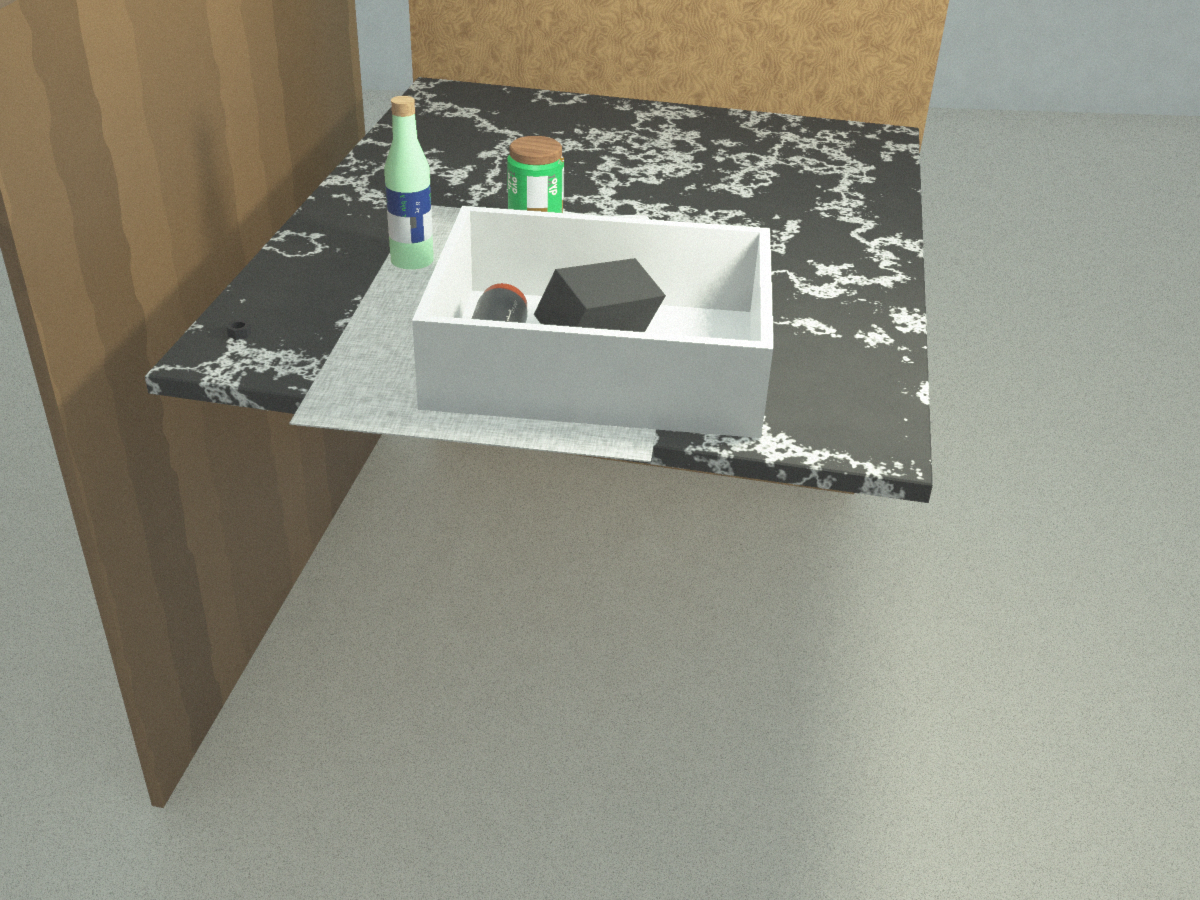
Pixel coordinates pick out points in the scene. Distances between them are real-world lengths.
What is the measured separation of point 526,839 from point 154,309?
0.981 meters

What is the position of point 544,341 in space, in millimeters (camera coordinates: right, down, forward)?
(-62, -121, 1396)

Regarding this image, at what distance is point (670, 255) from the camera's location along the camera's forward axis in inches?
64.49

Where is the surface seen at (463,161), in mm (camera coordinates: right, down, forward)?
(-224, -473, 2059)

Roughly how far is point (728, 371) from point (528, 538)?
4.082ft

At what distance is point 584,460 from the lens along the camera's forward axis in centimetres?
280.1

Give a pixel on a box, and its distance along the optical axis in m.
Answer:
(601,297), 1.502 m

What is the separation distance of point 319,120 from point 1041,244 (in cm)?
237.3

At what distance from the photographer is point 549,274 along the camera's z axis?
65.80 inches

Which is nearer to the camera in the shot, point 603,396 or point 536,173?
point 603,396

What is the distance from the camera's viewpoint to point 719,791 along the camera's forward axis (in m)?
2.068

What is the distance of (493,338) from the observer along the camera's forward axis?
1.400 metres

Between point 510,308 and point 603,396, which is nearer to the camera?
point 603,396

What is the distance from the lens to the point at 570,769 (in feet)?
6.874

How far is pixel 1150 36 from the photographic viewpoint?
4.515 meters

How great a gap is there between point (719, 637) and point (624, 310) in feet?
3.283

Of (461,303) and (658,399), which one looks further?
(461,303)

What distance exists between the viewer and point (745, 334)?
5.338 ft
